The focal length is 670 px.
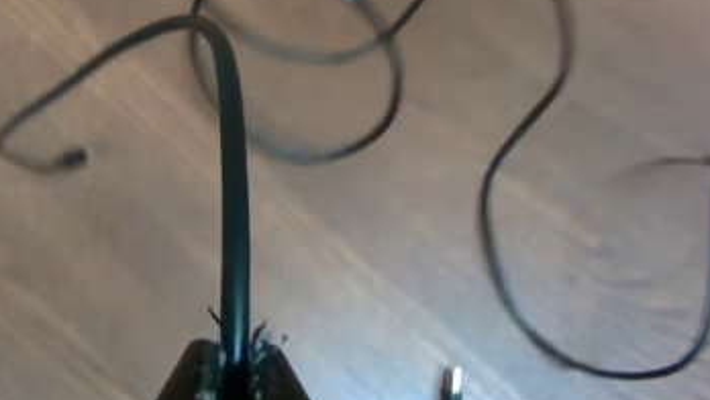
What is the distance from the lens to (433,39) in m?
0.514

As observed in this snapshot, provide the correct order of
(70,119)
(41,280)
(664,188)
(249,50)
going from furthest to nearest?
(664,188) → (249,50) → (70,119) → (41,280)

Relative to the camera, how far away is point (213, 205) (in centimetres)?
44.9

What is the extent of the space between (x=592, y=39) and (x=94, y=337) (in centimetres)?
42.7

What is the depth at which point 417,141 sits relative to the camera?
1.605 ft

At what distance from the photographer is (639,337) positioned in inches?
19.01

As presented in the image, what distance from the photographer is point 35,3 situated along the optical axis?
46.3cm

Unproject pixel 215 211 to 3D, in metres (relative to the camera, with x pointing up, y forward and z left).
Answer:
(-0.008, 0.448, 0.096)

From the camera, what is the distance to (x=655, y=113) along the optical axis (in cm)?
53.1

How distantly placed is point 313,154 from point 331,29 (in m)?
0.102

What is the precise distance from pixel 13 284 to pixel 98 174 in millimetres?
92

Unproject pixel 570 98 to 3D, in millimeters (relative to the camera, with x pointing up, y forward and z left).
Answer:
(77, 522, -158)

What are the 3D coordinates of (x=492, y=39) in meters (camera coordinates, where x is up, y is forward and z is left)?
(0.124, 0.523, -0.103)

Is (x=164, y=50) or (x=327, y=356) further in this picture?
(x=164, y=50)

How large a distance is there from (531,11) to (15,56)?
398 mm

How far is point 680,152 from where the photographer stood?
0.526m

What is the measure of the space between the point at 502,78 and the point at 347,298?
0.205m

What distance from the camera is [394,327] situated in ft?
1.486

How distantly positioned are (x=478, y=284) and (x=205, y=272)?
0.184 meters

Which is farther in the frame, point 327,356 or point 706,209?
point 706,209

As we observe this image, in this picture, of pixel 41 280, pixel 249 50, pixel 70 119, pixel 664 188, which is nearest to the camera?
pixel 41 280

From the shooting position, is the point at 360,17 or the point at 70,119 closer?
the point at 70,119

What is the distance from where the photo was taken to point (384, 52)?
1.651 ft
